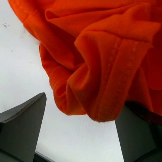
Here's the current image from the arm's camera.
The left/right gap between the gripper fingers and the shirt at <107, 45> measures 16 millimeters right.
